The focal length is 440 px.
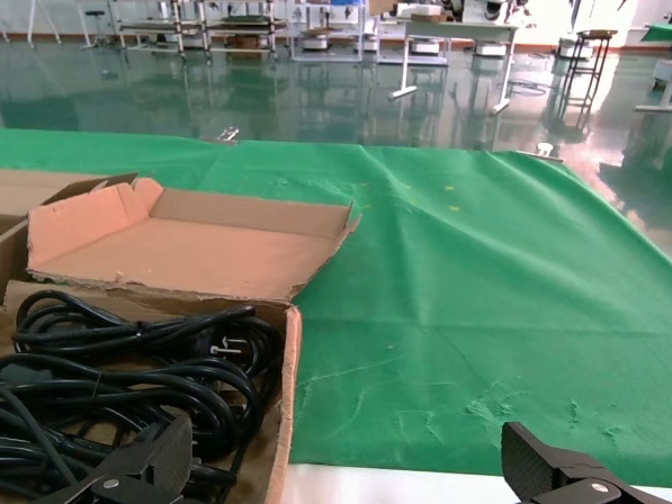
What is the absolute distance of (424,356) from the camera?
32.8 centimetres

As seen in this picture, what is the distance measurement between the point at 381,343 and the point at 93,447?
19.9cm

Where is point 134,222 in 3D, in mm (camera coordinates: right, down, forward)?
(-222, -33, 482)

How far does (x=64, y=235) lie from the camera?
1.298ft

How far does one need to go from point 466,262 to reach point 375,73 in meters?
3.839

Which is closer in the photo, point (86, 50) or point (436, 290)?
point (436, 290)

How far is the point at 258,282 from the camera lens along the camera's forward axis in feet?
1.162

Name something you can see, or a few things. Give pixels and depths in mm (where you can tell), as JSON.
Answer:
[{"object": "cables", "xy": [118, 374]}, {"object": "lid", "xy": [195, 251], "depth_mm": 417}]

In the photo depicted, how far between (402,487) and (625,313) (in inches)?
10.01

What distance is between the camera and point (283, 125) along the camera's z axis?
2952mm

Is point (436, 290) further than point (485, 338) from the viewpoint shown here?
Yes

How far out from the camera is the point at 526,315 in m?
0.366

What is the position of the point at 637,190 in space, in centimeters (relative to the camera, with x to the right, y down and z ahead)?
(146.5, -29.8, 212.9)

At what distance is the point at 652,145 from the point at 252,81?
297.5 cm

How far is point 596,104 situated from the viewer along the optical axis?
3.260 metres

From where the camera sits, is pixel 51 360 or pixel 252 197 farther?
pixel 252 197

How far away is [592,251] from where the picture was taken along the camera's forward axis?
0.449m

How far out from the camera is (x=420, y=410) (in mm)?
287
